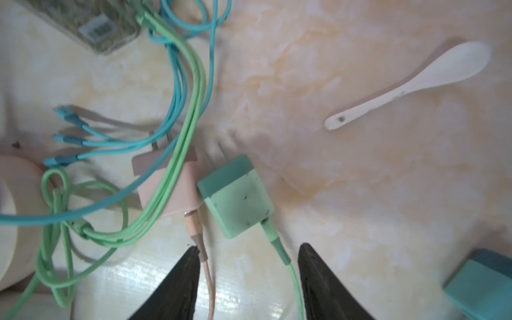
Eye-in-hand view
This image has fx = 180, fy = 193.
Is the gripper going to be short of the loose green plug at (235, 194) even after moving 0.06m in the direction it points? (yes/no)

no

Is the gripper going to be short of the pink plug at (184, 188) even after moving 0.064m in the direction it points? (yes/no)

no

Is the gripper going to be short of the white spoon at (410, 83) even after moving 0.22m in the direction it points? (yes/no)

no

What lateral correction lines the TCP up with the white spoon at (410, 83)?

Approximately 5in to the right.

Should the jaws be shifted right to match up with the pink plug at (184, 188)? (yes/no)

no

